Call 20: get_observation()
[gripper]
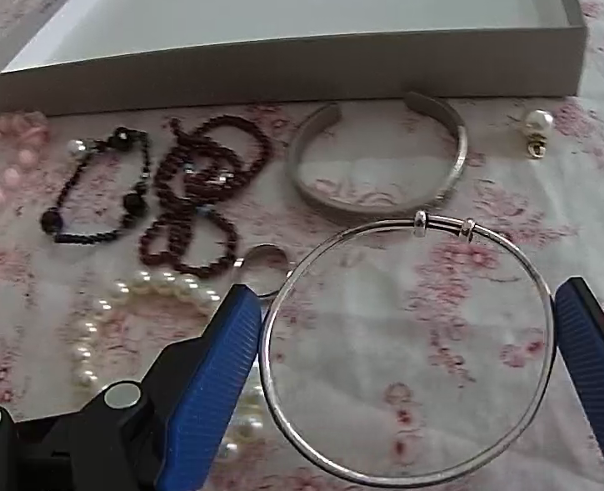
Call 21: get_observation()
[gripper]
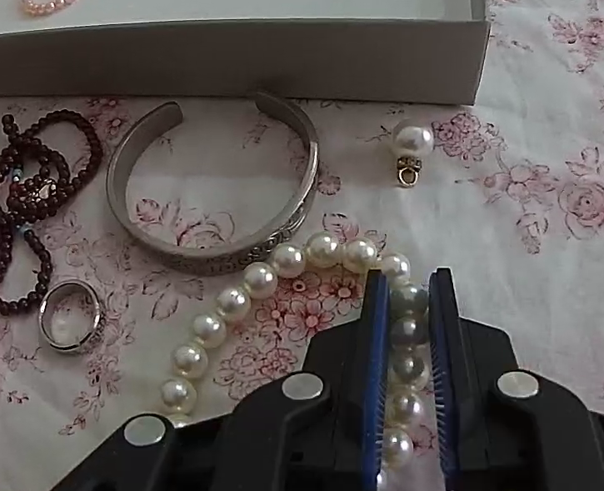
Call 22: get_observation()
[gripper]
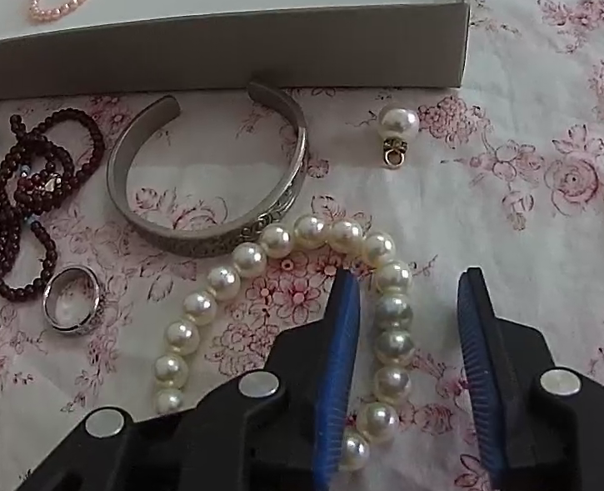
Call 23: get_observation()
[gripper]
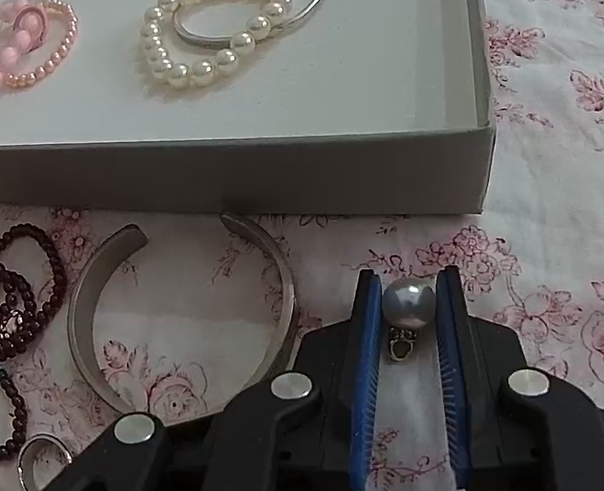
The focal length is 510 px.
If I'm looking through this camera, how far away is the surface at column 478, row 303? 126 mm
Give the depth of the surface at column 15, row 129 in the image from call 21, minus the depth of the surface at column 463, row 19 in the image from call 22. 35 mm
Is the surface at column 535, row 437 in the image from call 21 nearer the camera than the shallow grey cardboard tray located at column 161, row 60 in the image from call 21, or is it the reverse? the surface at column 535, row 437 in the image from call 21
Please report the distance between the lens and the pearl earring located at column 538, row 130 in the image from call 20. 173 mm
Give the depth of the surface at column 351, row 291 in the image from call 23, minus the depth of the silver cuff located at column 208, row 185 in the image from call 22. -26 mm
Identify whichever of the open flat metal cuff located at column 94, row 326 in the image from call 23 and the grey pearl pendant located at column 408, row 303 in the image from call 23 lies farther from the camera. the open flat metal cuff
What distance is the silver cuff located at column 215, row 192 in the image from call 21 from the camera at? 156 mm
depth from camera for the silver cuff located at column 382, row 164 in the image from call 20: 190 mm
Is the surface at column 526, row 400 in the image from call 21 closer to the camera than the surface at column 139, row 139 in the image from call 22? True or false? true
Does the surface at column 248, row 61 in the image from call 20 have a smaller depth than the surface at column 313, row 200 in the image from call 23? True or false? false
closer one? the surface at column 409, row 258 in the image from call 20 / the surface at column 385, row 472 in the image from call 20 the surface at column 385, row 472 in the image from call 20
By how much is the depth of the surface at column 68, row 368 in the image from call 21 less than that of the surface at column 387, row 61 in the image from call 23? 43 mm
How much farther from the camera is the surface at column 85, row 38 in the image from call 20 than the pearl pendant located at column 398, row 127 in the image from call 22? 165 mm
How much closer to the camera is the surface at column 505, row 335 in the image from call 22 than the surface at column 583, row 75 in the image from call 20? 103 mm
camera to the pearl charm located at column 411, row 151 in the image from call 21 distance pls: 148 mm
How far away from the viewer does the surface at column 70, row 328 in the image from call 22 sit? 137 mm
